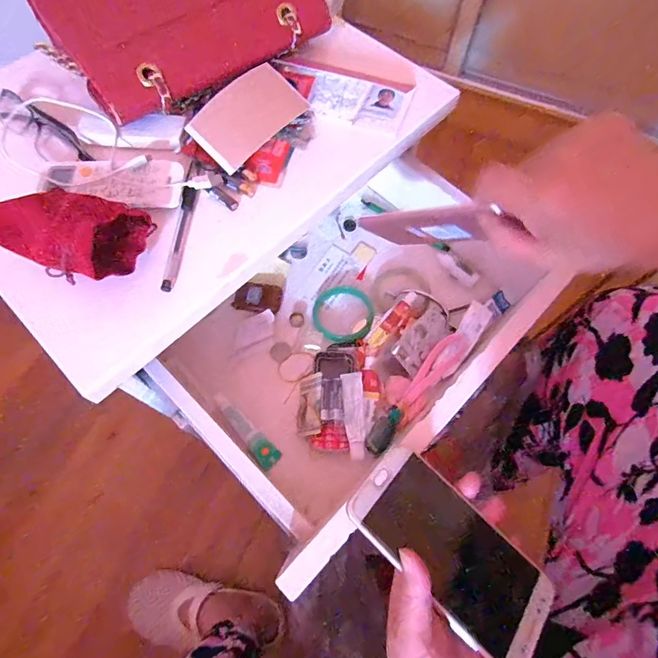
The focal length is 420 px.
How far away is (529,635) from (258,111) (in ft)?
1.591

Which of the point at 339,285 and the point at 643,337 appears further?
the point at 339,285

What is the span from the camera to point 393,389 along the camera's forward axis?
0.480 meters

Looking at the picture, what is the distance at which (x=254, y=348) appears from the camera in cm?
49.5

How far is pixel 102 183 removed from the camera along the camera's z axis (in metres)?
0.373

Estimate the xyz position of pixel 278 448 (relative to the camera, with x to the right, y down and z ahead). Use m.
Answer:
(-0.055, 0.131, 0.456)

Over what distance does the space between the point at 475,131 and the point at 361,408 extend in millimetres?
945

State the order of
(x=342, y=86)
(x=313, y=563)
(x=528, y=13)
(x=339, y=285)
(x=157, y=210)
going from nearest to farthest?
(x=313, y=563), (x=157, y=210), (x=342, y=86), (x=339, y=285), (x=528, y=13)

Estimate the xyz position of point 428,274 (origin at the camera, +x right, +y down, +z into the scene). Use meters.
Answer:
(0.127, -0.070, 0.535)

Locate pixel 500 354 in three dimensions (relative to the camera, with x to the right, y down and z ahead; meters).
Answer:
(0.152, 0.023, 0.368)

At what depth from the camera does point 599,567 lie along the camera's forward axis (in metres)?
0.399

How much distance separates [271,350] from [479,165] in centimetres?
93.7

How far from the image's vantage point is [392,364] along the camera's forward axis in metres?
0.490

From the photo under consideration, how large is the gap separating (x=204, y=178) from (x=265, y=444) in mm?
277

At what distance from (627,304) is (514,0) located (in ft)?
2.965

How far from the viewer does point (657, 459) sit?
388mm

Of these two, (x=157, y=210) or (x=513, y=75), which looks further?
(x=513, y=75)

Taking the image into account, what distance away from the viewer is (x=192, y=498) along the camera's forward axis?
79.6 cm

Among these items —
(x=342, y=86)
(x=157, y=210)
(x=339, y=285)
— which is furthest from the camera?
(x=339, y=285)

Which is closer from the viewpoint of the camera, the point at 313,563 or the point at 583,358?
the point at 313,563

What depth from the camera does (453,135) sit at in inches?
44.67

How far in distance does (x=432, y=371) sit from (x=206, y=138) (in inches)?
13.50

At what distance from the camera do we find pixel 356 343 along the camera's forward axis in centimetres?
50.1
